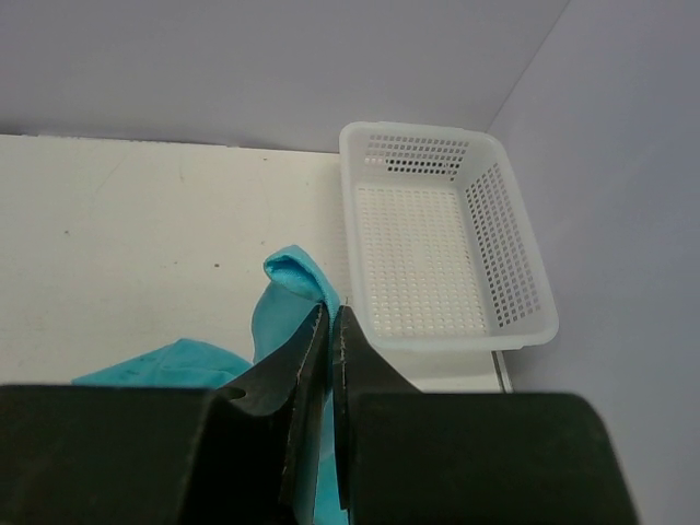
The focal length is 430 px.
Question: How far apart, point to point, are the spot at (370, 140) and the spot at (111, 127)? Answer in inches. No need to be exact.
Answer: 16

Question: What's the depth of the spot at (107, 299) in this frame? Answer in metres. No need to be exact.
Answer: 0.56

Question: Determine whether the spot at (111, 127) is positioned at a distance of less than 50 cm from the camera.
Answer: no

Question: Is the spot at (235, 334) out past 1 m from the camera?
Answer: no

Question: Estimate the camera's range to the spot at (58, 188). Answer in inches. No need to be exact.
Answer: 24

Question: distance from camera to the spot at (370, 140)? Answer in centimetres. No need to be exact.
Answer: 65

